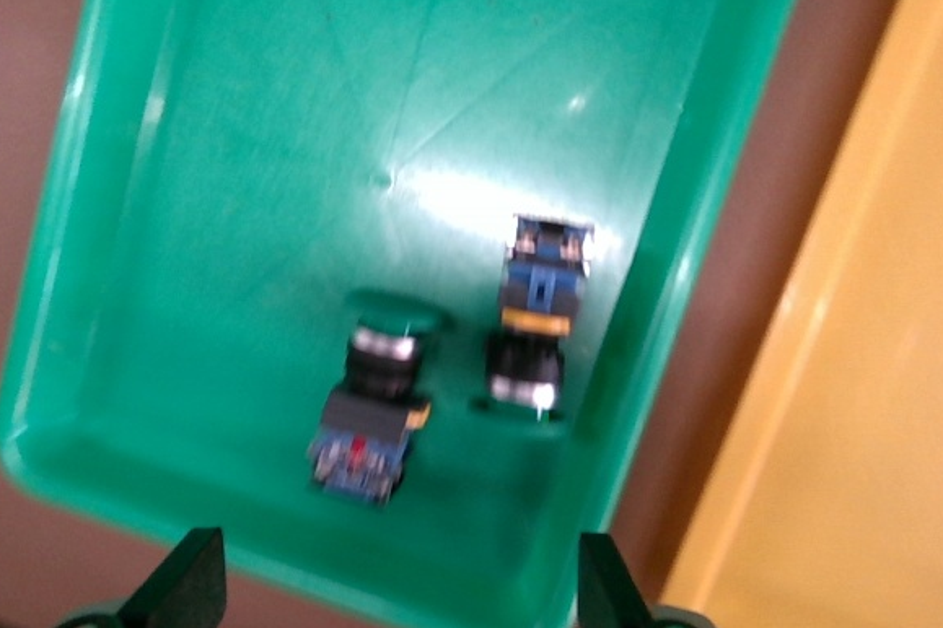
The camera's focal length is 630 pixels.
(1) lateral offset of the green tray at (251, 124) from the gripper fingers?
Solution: Left 2.8 inches
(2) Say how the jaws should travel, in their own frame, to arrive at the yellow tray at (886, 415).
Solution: Right 7.2 inches, up 0.5 inches and forward 3.1 inches
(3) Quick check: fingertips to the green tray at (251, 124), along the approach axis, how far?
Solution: 4.5 inches
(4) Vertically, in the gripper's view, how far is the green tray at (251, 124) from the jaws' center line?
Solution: Up 5.1 inches
